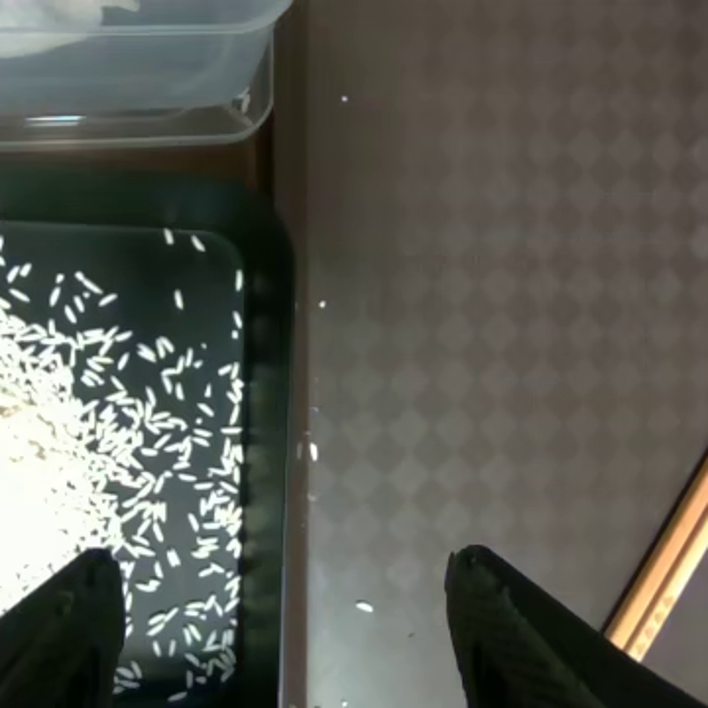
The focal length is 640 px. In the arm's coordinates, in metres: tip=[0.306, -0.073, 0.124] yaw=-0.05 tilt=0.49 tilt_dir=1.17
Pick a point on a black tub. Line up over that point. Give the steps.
Black tub: at (260, 394)
Where the gripper would land: (210, 450)
Error right in the image ≈ 0.017 m
Error up in the image ≈ 0.020 m
Image right, in the arm's axes = (cos(yaw), sin(yaw)) = (cos(-0.05), sin(-0.05)) = (0.999, -0.050)
Image up, in the arm's axes = (-sin(yaw), cos(yaw)) = (0.050, 0.999)
Move = error right * image right + error up * image up = 0.017 * (0.999, -0.050) + 0.020 * (0.050, 0.999) = (0.018, 0.019) m
New position = tip + move = (0.306, -0.073) + (0.018, 0.019) = (0.324, -0.054) m
Length of the move = sqrt(0.018^2 + 0.019^2) = 0.026 m
Lined up already (within 0.02 m)? 0.026 >= 0.02, so no
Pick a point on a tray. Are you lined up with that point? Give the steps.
Tray: at (264, 453)
Where the gripper would land: (210, 450)
Error right in the image ≈ 0.019 m
Error up in the image ≈ -0.001 m
Image right, in the arm's axes = (cos(yaw), sin(yaw)) = (cos(-0.05), sin(-0.05)) = (0.999, -0.050)
Image up, in the arm's axes = (-sin(yaw), cos(yaw)) = (0.050, 0.999)
Move = error right * image right + error up * image up = 0.019 * (0.999, -0.050) + (-0.001) * (0.050, 0.999) = (0.019, -0.002) m
New position = tip + move = (0.306, -0.073) + (0.019, -0.002) = (0.325, -0.075) m
Length of the move = sqrt(0.019^2 + (-0.002)^2) = 0.019 m
Lined up (within 0.02 m)? 0.019 < 0.02, so yes
